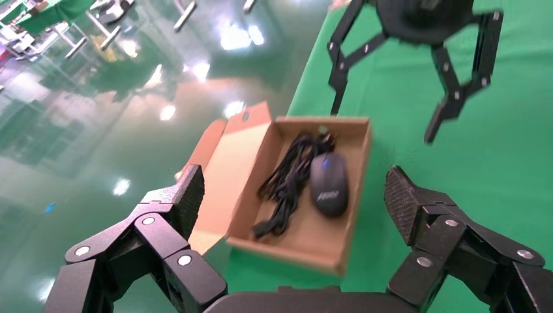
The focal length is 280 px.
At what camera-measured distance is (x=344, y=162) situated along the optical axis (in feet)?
1.534

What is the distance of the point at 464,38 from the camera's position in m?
0.554

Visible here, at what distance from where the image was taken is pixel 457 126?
18.15 inches

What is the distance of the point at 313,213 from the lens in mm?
468
